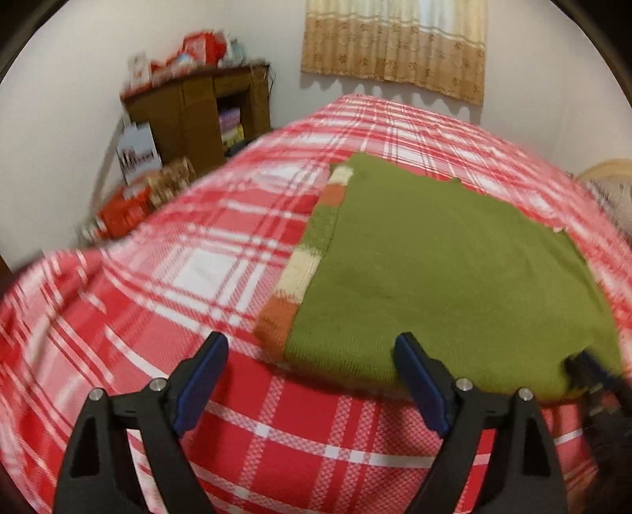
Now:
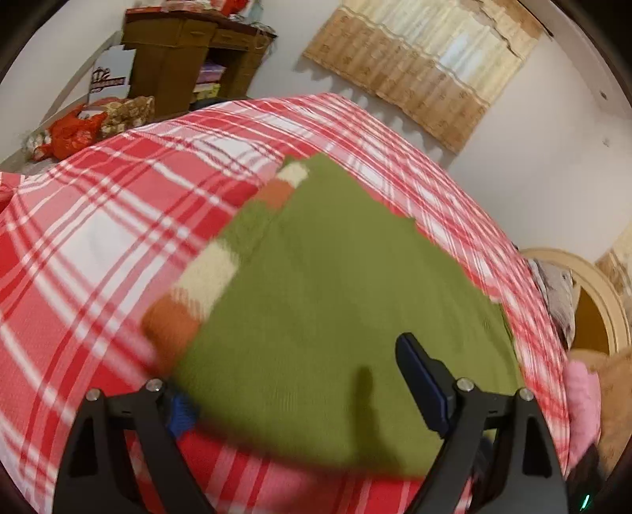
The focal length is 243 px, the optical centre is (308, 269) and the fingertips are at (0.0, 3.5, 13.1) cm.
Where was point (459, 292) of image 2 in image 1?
[520, 231]
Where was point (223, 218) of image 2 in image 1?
[300, 225]
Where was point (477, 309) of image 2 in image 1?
[543, 242]
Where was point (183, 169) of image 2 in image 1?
[253, 201]
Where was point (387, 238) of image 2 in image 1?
[437, 202]
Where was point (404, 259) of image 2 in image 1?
[458, 215]
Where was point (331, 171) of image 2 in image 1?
[372, 163]
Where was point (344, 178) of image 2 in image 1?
[385, 166]
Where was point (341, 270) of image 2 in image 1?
[405, 235]
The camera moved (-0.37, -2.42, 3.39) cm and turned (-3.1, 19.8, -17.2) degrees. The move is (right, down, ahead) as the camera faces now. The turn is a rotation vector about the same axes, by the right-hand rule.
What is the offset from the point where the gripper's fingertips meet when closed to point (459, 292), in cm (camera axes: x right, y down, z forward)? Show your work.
In image 1: (520, 231)
Lens distortion: too large to triangulate
Estimated depth ≈ 26.0 cm
Right of the camera ≈ 18.9 cm
Down from the camera ≈ 2.8 cm
Offset = (right, down, depth) − fingertips = (18.9, 2.8, 26.0) − (0.0, 3.5, 13.1) = (18.9, -0.7, 12.9) cm
Would closing now pinch that exact spot? no
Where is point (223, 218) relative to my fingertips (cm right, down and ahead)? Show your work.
In image 1: (300, 225)
Lens distortion: too large to triangulate
Estimated depth ≈ 15.7 cm
Right of the camera ≈ -5.8 cm
Down from the camera ≈ -3.5 cm
Offset = (right, down, depth) − fingertips = (-5.8, -3.5, 15.7) − (0.0, 3.5, 13.1) = (-5.8, -7.0, 2.6) cm
Would closing now pinch that exact spot? no
